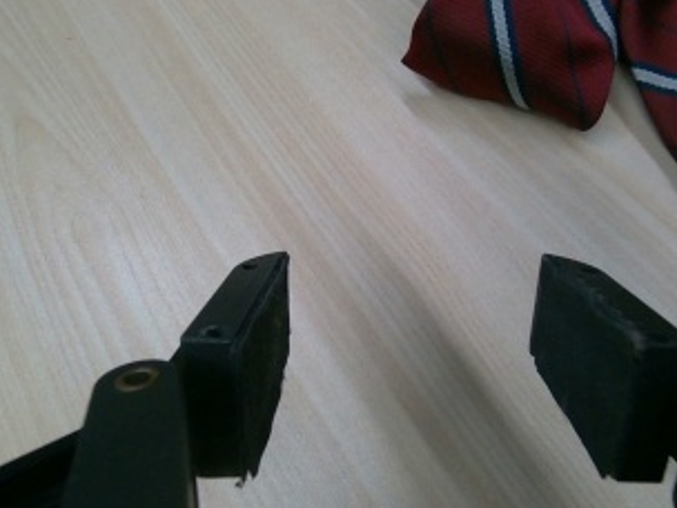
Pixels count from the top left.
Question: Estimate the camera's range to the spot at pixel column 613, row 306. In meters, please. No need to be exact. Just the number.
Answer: 0.08

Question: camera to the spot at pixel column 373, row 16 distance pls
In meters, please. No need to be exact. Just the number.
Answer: 0.18

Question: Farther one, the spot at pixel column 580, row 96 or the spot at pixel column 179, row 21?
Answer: spot at pixel column 179, row 21

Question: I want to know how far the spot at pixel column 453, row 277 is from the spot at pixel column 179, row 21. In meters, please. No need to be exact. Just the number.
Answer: 0.15

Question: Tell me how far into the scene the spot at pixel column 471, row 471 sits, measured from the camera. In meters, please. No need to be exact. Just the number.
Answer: 0.13

